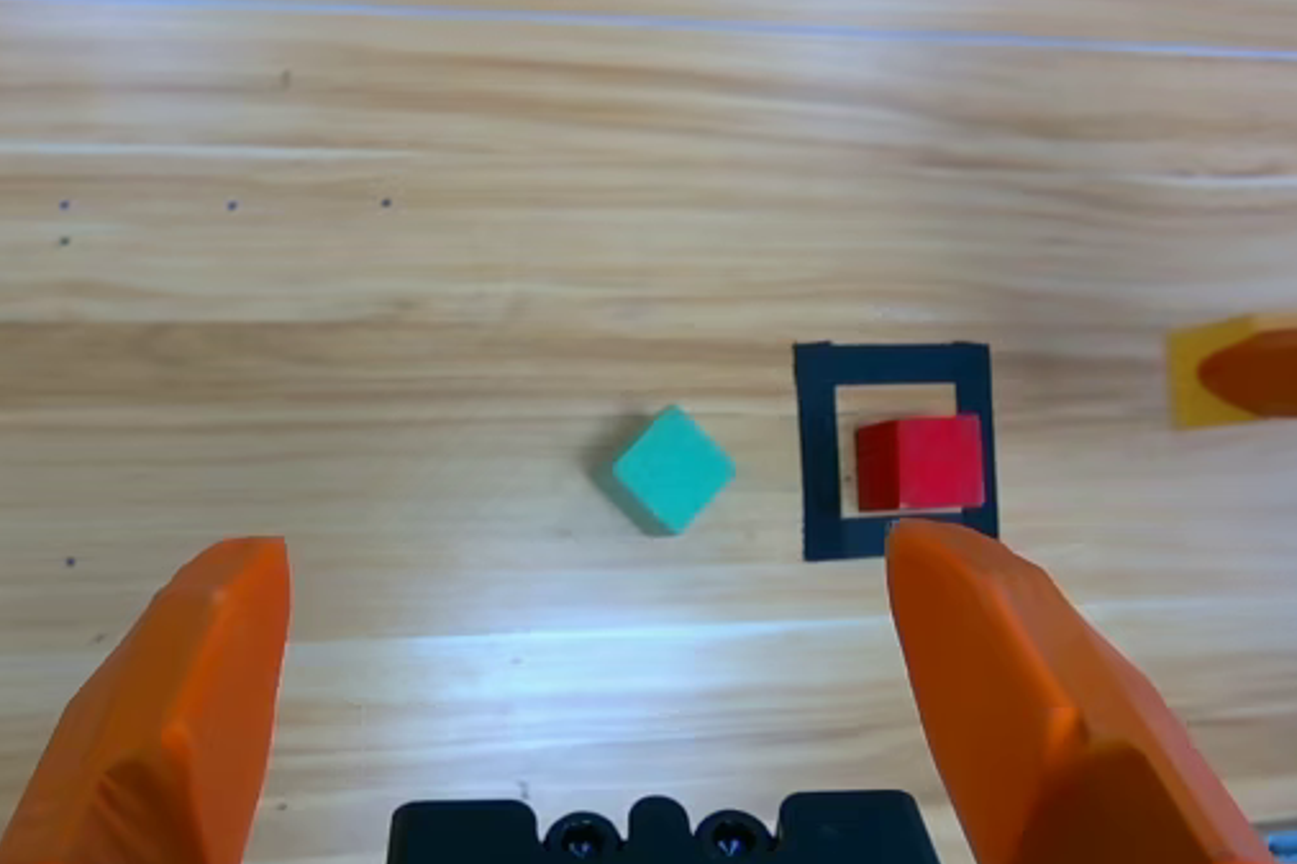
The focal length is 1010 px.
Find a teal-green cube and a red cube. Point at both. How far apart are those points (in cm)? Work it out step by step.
Teal-green cube: at (670, 475), depth ≈ 42.1 cm
Red cube: at (916, 462), depth ≈ 43.9 cm
Difference across the image ≈ 11.0 cm
Depth difference = 43.9 - 42.1 = 1.8 cm
Straight-line distance = √(difference across the image² + depth difference²) = √(11.0² + 1.8²) = 11.1 cm
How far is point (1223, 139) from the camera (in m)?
0.518
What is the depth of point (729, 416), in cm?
46.8
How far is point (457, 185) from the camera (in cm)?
45.5
